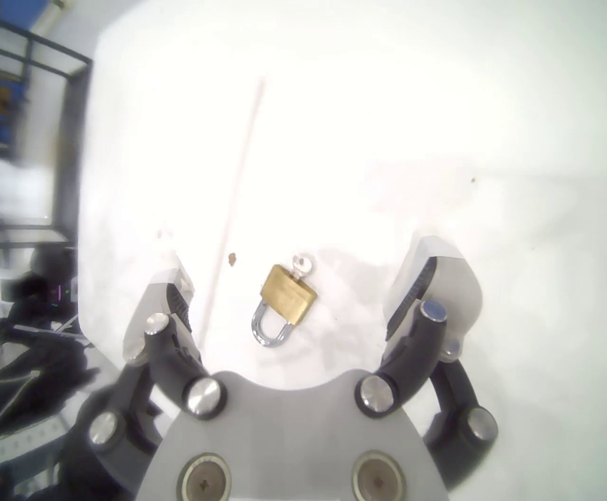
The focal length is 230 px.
Query: Can you estimate how far point (x=422, y=162) is from point (x=516, y=413), in cm? A rough figure will do. Just the number.
Result: 17
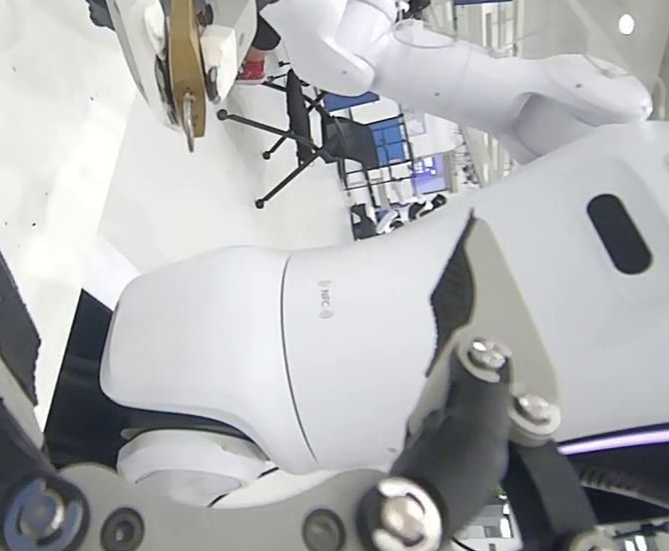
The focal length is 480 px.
Query: Can you estimate how far point (x=380, y=432) is from point (x=390, y=162), in cm? A rough figure will do. Just the number.
Result: 421
